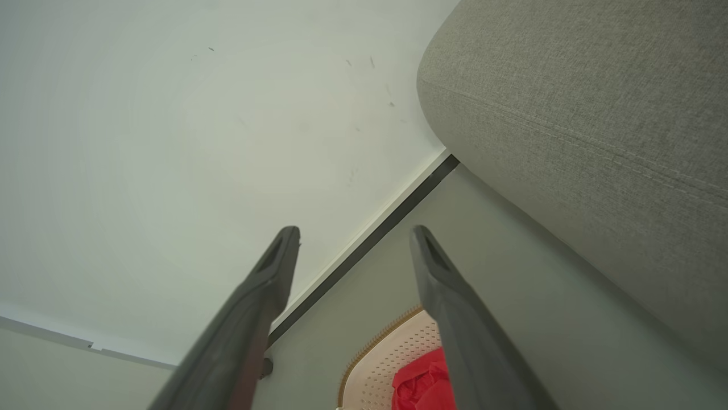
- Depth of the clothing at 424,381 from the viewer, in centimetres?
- Looks like 47.7 centimetres.
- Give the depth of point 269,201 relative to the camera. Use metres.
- It's roughly 0.697 metres from the lens.
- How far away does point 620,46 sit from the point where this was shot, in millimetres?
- Its depth is about 182 millimetres.
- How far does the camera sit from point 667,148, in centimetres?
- 15.5 centimetres.
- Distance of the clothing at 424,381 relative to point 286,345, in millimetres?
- I get 629 millimetres.
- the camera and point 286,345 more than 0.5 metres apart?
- Yes
